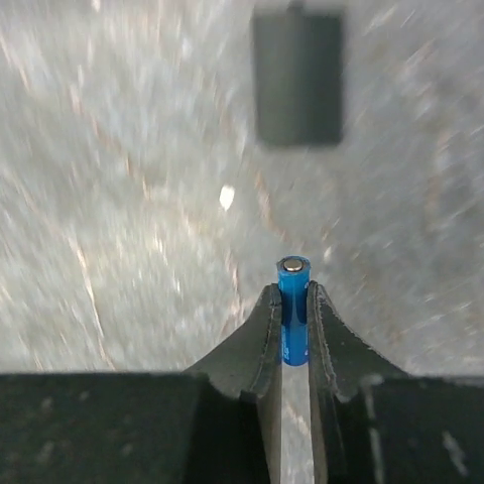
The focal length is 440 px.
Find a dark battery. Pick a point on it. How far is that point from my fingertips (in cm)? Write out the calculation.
Where the fingertips would meet: at (296, 293), depth: about 14.9 cm
Dark battery: at (297, 35), depth: about 18.3 cm
Forward = object depth - fingertip depth = 18.3 - 14.9 = 3.4 cm
Right of the fingertips: about 0.0 cm
Down from the fingertips: about -10.5 cm
Distance = sqrt(forward^2 + right^2 + down^2) = sqrt(3.4^2 + 0.0^2 + (-10.5)^2) = 11.0 cm
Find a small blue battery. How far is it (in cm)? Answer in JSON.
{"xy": [294, 266], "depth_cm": 13.8}
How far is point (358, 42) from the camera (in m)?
0.187
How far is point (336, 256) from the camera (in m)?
0.213
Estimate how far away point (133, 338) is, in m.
0.221
